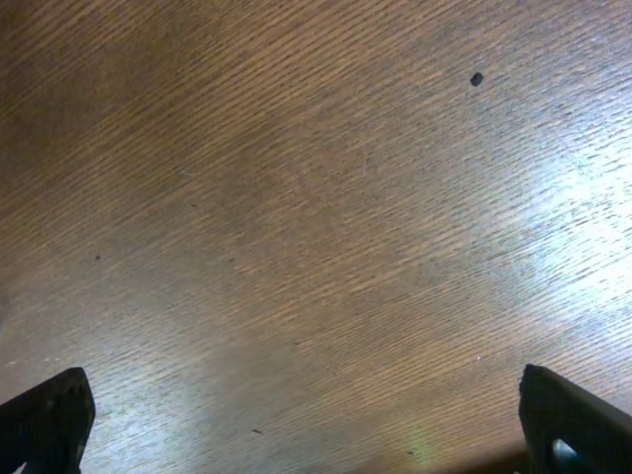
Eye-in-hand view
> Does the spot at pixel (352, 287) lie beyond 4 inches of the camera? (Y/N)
Y
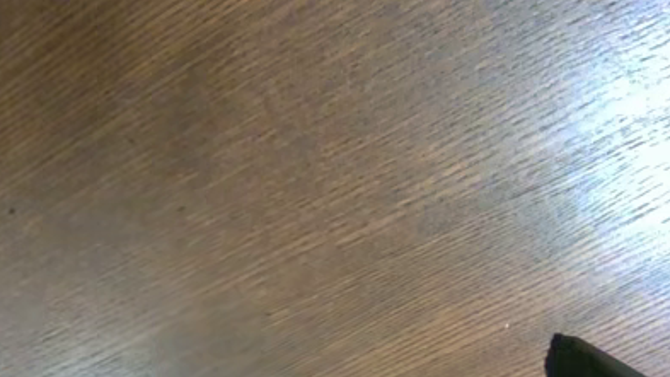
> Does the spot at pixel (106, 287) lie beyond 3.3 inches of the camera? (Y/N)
Y
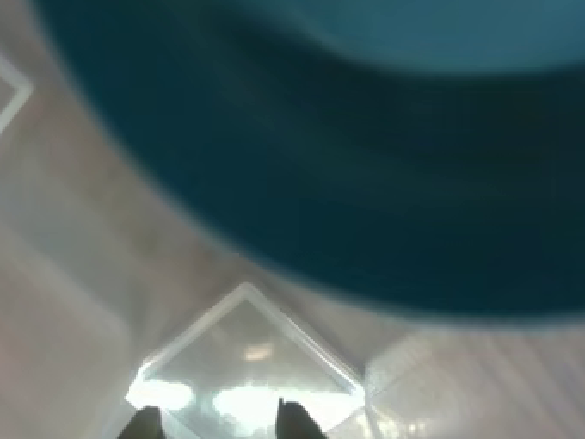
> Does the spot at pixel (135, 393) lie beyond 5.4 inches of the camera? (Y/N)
Y
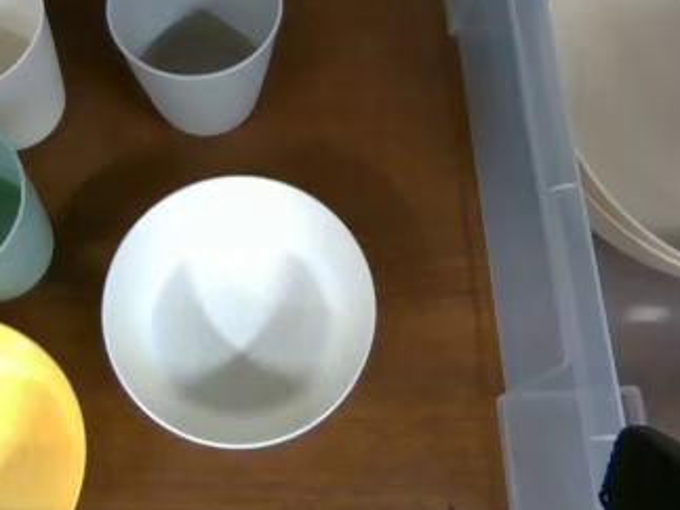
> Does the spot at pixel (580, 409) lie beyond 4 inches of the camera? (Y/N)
Y
